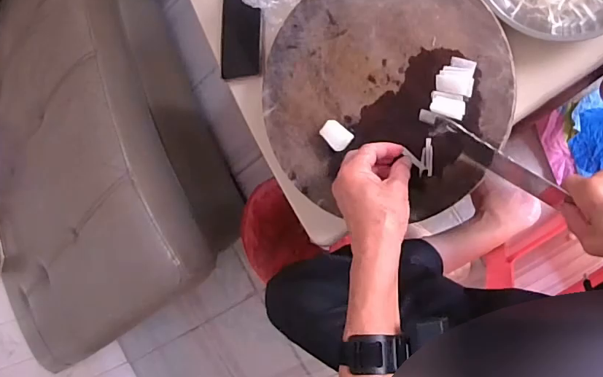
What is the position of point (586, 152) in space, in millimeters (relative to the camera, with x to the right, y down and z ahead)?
(578, -65, 783)

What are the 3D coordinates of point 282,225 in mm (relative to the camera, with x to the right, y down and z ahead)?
(-42, 79, 974)

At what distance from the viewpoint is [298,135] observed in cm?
55.9

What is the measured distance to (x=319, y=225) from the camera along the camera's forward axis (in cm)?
58.7

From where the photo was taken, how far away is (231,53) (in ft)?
2.12

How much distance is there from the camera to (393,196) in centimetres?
41.3

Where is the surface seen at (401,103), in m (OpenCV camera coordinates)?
(0.111, -0.095, 0.486)

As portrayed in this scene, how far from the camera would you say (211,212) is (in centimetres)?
108.4

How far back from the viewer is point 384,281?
0.39 m

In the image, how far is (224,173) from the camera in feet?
4.03

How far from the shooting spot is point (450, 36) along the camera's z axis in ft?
1.48

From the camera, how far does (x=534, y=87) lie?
45.4 centimetres
